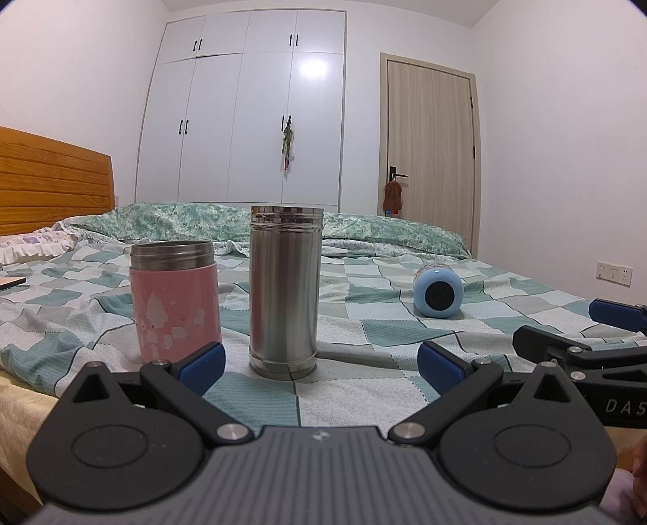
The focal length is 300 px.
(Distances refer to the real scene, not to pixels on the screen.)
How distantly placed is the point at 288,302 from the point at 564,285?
1.818 metres

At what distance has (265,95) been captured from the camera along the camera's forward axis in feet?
6.689

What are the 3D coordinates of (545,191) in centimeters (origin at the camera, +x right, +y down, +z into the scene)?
(141.4, -49.6, 149.5)

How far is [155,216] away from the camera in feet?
3.649

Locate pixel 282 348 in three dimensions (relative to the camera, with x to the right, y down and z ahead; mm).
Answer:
(-33, 65, 240)

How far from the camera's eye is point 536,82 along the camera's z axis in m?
1.368

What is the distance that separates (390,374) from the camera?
248 millimetres

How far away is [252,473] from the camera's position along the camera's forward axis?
0.046 m

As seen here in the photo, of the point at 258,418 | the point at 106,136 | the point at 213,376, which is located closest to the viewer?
the point at 213,376

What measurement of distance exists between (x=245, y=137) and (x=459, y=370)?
7.655 feet

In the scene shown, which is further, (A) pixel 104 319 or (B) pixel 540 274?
(B) pixel 540 274

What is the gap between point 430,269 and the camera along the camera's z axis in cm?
43.3

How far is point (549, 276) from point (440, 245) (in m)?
1.023

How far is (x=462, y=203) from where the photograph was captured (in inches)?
88.76

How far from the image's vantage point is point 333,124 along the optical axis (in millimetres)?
2107

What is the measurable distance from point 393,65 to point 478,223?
1.507m

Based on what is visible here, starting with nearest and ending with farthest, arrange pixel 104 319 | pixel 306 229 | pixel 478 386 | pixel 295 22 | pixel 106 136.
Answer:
pixel 478 386 → pixel 306 229 → pixel 104 319 → pixel 106 136 → pixel 295 22

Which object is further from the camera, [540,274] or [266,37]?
[266,37]

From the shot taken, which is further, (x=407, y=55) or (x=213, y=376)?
(x=407, y=55)

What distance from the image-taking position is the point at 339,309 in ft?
1.498

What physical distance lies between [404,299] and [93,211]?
1884 millimetres

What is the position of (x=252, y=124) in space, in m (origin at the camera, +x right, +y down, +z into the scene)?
(-0.540, -1.105, 2.075)

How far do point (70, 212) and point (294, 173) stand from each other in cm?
156.9
